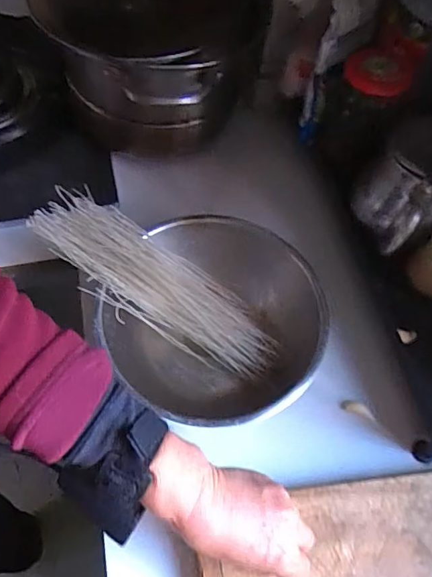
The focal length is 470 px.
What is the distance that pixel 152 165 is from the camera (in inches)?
24.76

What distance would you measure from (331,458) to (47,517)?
892 millimetres

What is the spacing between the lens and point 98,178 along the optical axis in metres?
0.652

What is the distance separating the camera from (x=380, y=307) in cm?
53.8

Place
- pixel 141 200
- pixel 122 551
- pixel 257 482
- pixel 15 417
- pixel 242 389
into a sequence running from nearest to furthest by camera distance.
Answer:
pixel 15 417
pixel 257 482
pixel 122 551
pixel 242 389
pixel 141 200

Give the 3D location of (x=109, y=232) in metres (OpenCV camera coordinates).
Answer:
(-0.109, -0.057, 0.454)

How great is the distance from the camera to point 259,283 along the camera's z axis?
537 millimetres

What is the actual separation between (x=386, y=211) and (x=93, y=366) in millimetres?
374

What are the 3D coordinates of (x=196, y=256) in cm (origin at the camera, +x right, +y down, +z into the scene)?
(-2.6, -3.7, 53.0)

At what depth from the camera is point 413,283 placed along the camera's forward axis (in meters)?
0.519

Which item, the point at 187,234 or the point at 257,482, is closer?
the point at 257,482

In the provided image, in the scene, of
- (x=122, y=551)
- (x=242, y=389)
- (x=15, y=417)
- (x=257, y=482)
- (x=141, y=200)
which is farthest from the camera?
(x=141, y=200)

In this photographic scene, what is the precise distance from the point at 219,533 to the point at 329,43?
0.492 metres

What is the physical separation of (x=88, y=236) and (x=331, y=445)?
1.059 ft

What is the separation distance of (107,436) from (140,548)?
0.574 feet

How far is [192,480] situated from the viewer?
0.335 metres

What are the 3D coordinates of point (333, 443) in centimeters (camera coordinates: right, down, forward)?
(11.3, 15.6, 50.0)

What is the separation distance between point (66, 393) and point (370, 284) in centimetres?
36.8

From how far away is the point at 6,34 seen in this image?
658mm

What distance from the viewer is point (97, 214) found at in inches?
17.94

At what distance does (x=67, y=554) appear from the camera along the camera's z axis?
41.81 inches

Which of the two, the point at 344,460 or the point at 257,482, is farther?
the point at 344,460

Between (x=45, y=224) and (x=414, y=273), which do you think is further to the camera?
(x=414, y=273)
